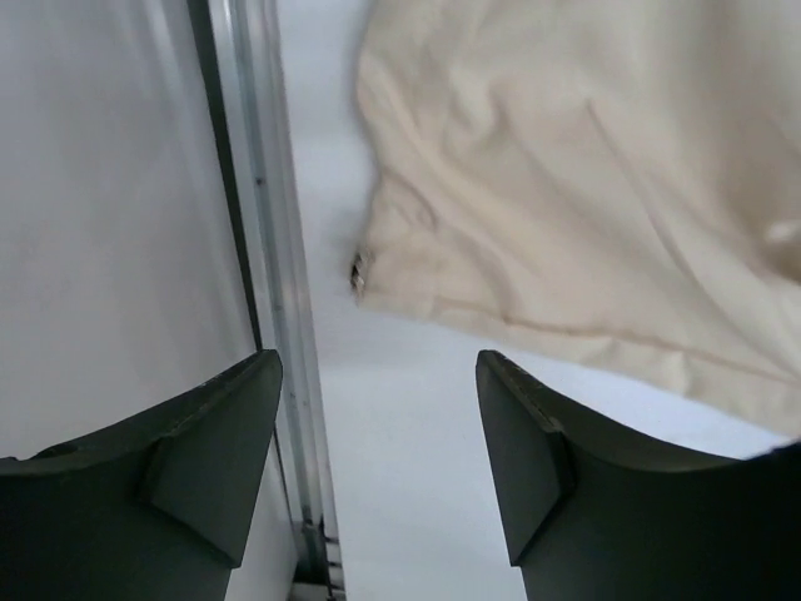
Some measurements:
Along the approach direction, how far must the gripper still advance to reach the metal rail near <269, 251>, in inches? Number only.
4.9
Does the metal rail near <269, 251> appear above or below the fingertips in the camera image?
above
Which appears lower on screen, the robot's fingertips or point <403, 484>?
point <403, 484>
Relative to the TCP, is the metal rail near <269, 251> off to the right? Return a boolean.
false
